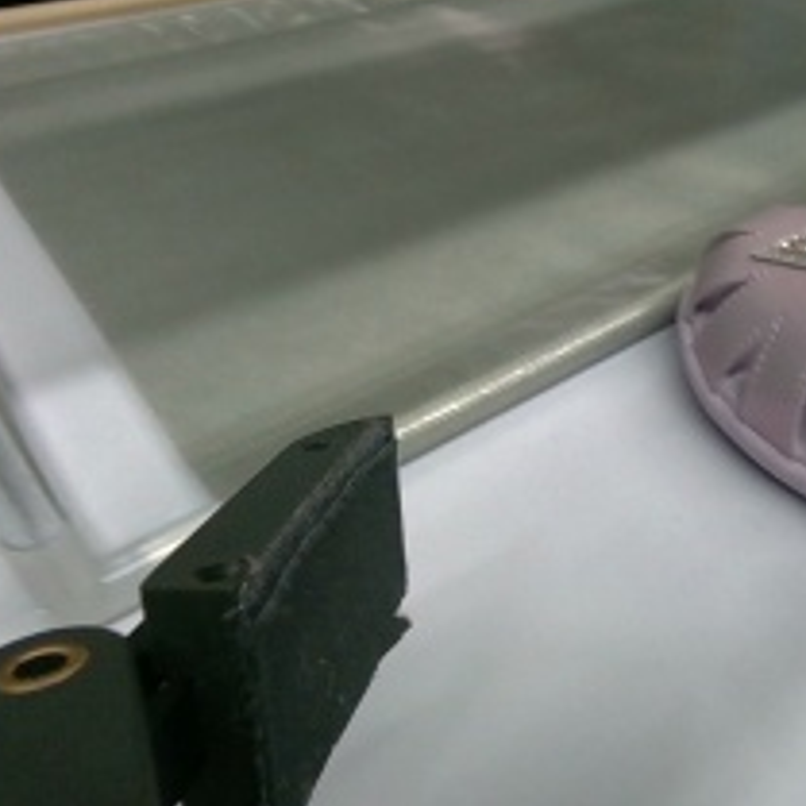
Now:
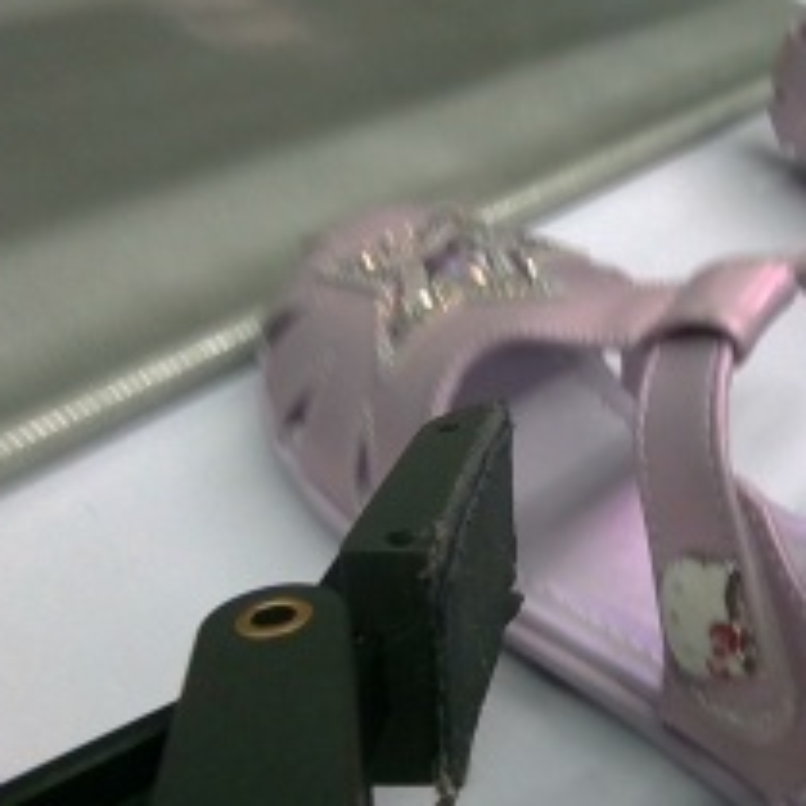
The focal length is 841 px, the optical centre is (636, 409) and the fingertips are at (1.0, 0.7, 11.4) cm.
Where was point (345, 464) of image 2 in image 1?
[791, 406]
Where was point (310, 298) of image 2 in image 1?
[747, 273]
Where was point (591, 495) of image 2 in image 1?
out of view
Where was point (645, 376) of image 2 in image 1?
out of view
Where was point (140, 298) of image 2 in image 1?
[549, 277]
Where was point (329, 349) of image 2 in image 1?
[775, 312]
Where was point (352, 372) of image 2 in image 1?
[801, 330]
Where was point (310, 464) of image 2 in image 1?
[743, 408]
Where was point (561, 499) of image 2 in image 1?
out of view
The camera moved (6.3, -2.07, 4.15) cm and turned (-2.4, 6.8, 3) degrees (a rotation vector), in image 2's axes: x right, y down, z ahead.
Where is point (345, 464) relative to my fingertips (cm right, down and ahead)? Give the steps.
In image 1: (791, 406)
Lens distortion: small
Corrected for the turn = (791, 406) rotated by (2.4, -6.8, -3) degrees = (688, 366)
Shift in x = 688 - 345 = 343 px
Pixels from centre = 688 - 636 = 52 px
Depth = (focal length * move right - pixels from centre * move ahead) / shift = (841 * 6.3 - 52 * 4.15) / 343 = (5298.3 - 215.8) / 343 = 5082.5 / 343 = 14.8 cm
Right of the camera = (x - centre x) * depth / focal length = (345 - 636) * 14.8 / 841 = -5.1 cm
Down from the camera = (y - centre y) * depth / focal length = (464 - 409) * 14.8 / 841 = 1.0 cm
From the fingertips = (right, down, depth) - fingertips = (-5.1, 1.0, 14.8) - (1.0, 0.7, 11.4) = (-6.1, 0.3, 3.4) cm
Is that point where the fingertips would close? no
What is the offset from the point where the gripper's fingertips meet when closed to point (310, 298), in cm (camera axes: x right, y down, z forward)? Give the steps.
In image 1: (747, 273)
Lens distortion: small
Corrected for the turn = (747, 273) rotated by (2.4, -6.8, -3) degrees = (639, 235)
Shift in x = 639 - 310 = 329 px
Pixels from centre = 639 - 636 = 3 px
Depth = (focal length * move right - pixels from centre * move ahead) / shift = (841 * 6.3 - 3 * 4.15) / 329 = (5298.3 - 12.45) / 329 = 5285.85 / 329 = 16.1 cm
Right of the camera = (x - centre x) * depth / focal length = (310 - 636) * 16.1 / 841 = -6.2 cm
Down from the camera = (y - centre y) * depth / focal length = (298 - 409) * 16.1 / 841 = -2.1 cm
From the fingertips = (right, down, depth) - fingertips = (-6.2, -2.1, 16.1) - (1.0, 0.7, 11.4) = (-7.2, -2.8, 4.7) cm
Is that point where the fingertips would close? no
